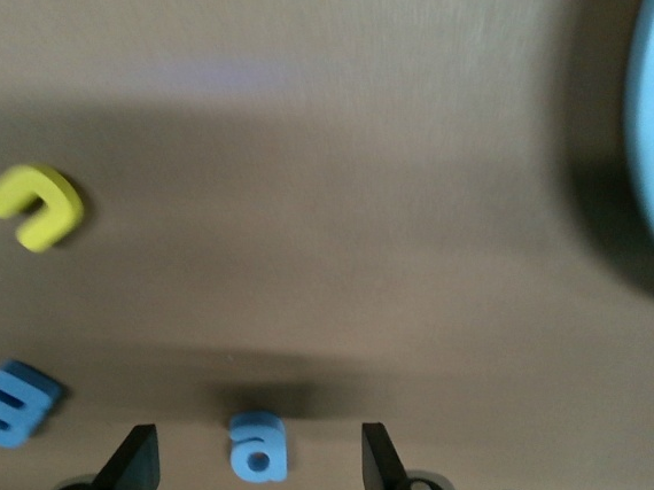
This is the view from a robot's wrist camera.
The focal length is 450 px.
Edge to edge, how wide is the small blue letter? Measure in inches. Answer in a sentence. Width-wise, the small blue letter comes in at 0.9 inches.
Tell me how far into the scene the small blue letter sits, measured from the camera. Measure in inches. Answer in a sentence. The distance from the camera to the small blue letter is 7.3 inches.
